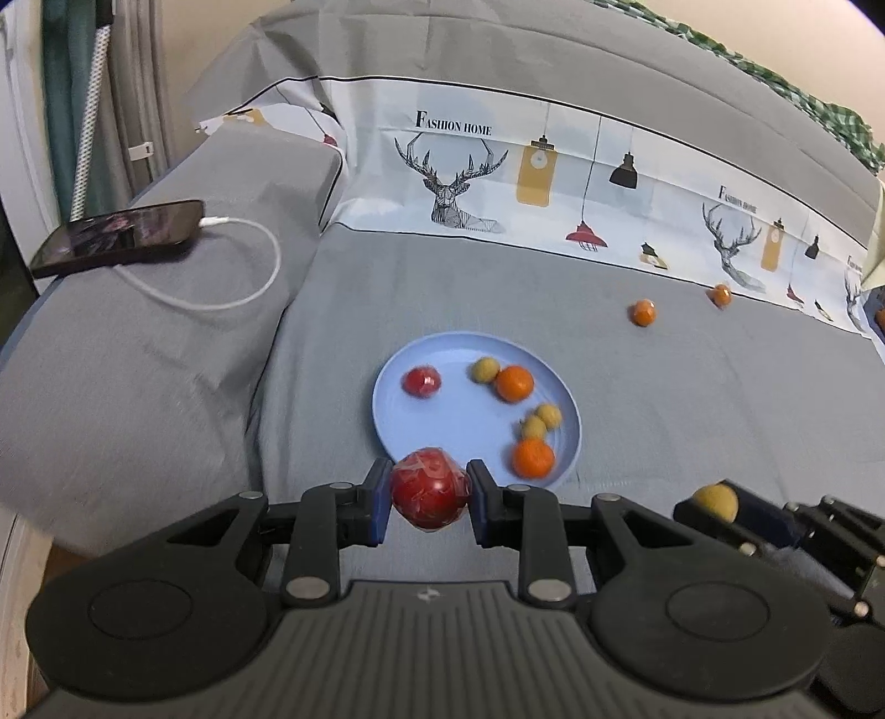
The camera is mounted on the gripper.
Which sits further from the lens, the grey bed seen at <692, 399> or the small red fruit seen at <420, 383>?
Seen from the camera, of the small red fruit seen at <420, 383> and the grey bed seen at <692, 399> the further one is the grey bed.
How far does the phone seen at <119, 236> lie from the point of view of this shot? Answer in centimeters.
The camera is separated from the phone seen at <119, 236> by 24.1cm.
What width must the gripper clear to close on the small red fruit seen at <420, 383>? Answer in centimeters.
In reality, the small red fruit seen at <420, 383> is 3.4cm wide.
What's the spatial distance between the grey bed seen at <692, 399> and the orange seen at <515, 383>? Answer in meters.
Between the grey bed seen at <692, 399> and the orange seen at <515, 383>, the distance is 0.258m.
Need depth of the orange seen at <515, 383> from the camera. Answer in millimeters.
The orange seen at <515, 383> sits 396mm from the camera.
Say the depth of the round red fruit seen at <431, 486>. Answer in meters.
The round red fruit seen at <431, 486> sits 0.130m from the camera.
